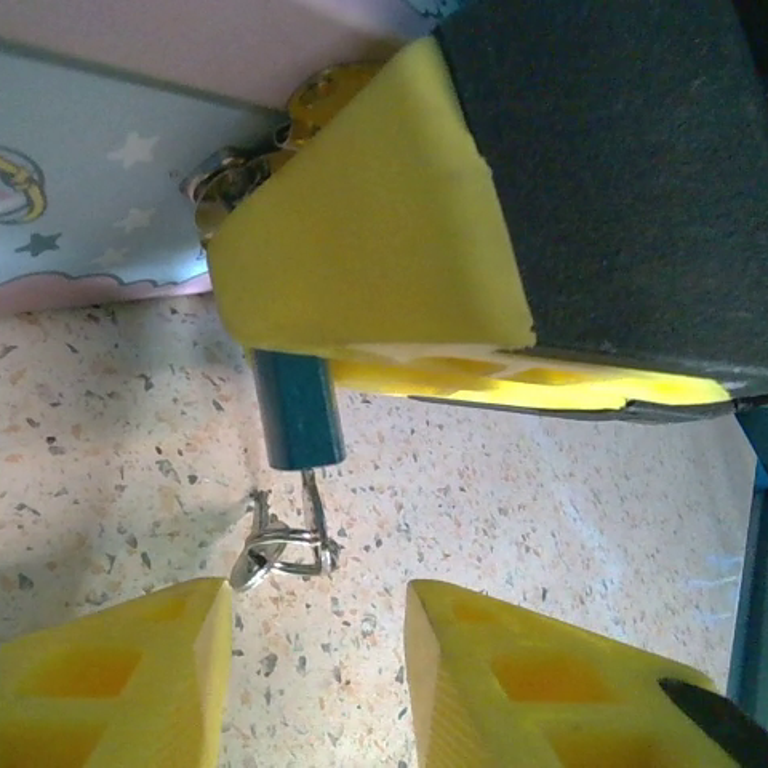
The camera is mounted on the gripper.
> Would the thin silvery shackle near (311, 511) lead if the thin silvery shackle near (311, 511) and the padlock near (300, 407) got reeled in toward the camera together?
no
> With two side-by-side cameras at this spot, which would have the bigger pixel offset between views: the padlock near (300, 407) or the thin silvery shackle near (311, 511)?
the padlock
